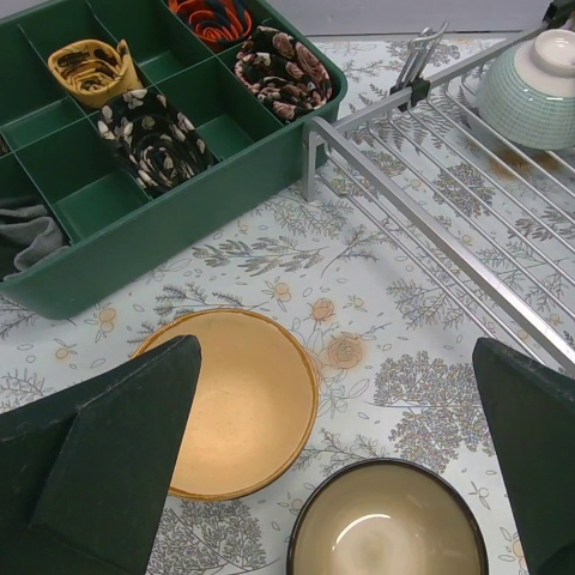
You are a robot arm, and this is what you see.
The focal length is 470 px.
Query: To drag the green compartmented tray near (125, 232) toward the middle of the image, which side of it do you hold, right or left?
Result: Right.
Query: If the green compartmented tray near (125, 232) were nudged away from the picture's centre line, which way would it travel, right or left?
Result: Left.
